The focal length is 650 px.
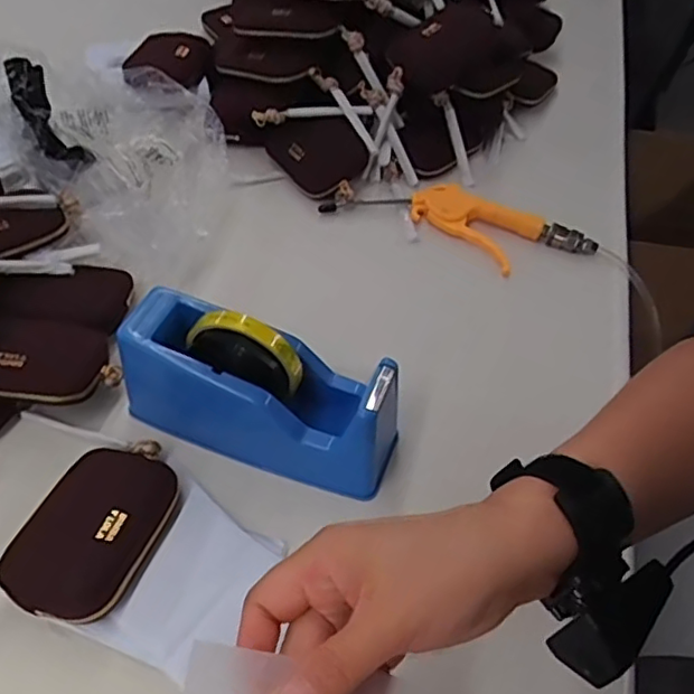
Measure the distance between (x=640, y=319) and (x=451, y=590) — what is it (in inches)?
20.75

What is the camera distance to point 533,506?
28.5 cm

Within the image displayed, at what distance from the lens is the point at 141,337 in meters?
0.457

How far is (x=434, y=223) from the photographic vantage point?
2.239ft

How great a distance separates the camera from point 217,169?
0.695 metres

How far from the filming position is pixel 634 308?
2.275 feet

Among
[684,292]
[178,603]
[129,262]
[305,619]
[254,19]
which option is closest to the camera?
[305,619]

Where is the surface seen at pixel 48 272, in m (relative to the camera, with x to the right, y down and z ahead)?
(-0.259, -0.064, 0.573)

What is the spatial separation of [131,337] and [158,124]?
37.4 cm

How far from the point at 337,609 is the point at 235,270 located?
49.2 cm

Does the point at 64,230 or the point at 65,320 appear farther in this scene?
the point at 64,230

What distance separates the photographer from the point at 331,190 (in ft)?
2.292

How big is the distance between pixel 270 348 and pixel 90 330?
181mm

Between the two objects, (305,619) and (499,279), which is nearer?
(305,619)

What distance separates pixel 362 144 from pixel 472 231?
0.155 meters

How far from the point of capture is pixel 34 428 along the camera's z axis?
50.4 cm

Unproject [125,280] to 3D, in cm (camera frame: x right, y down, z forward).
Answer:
(-20.0, -6.0, 59.6)

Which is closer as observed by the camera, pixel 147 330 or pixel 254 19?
pixel 147 330

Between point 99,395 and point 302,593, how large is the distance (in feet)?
1.032

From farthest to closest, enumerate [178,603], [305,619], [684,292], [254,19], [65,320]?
[684,292]
[254,19]
[65,320]
[178,603]
[305,619]

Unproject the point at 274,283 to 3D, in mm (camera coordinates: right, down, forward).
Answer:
(-78, -68, 711)

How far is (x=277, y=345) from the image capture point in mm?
444

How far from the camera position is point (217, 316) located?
448mm
